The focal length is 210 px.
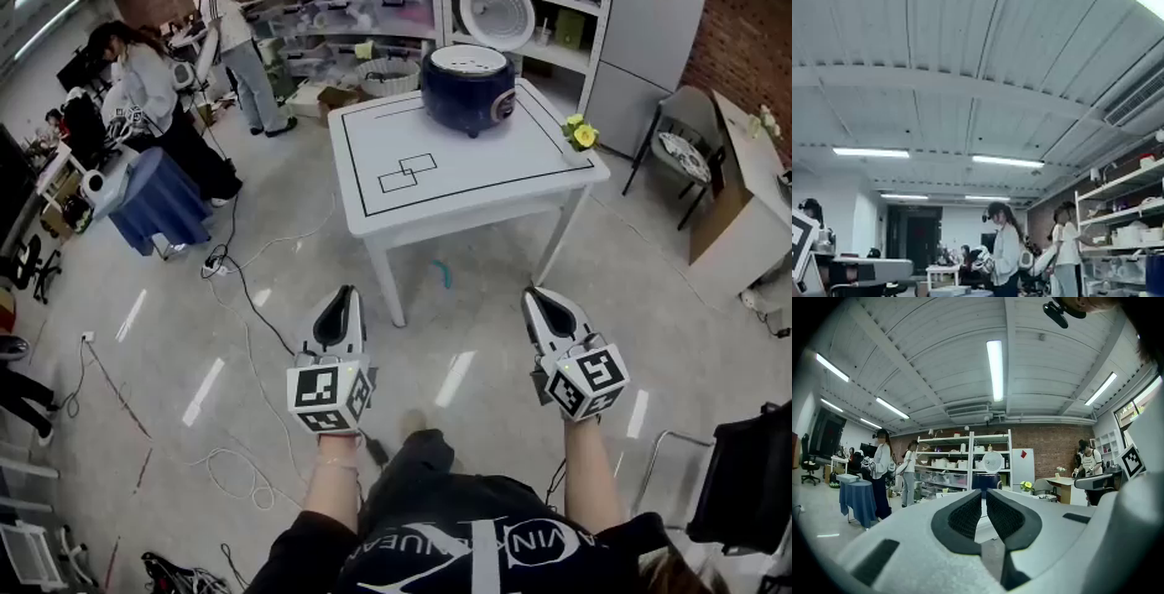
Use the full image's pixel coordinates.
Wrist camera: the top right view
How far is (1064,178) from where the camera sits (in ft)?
15.672

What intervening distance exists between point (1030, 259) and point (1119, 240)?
3.929ft

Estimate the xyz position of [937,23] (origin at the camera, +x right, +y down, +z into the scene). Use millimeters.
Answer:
(-406, -1107, 1941)

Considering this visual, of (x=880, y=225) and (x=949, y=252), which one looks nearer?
(x=949, y=252)

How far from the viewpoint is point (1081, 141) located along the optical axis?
11.322ft

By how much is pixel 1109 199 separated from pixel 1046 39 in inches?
102.03

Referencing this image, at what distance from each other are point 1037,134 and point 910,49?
7.096ft

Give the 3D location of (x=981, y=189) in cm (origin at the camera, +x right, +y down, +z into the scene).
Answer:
(6.6, 106.6, 572.2)

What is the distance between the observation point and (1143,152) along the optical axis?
2477mm

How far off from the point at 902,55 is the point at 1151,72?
8.600 feet

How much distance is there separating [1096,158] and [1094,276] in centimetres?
233.5

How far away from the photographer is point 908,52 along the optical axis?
7.442 feet

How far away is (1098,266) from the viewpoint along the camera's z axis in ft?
7.050

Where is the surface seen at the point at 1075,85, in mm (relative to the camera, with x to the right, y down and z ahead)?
(1085, -794, 2344)

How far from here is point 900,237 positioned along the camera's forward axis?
18.125 feet

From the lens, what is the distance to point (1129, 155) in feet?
9.072

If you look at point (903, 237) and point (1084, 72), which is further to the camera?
point (903, 237)

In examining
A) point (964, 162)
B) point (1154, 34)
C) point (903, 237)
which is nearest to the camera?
point (1154, 34)

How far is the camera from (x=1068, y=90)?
2453 mm

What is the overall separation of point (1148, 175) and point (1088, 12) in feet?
6.052

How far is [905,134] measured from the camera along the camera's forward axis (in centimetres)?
374.1

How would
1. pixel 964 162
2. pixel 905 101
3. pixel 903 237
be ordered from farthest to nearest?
pixel 903 237
pixel 964 162
pixel 905 101

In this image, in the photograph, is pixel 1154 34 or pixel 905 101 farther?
pixel 905 101
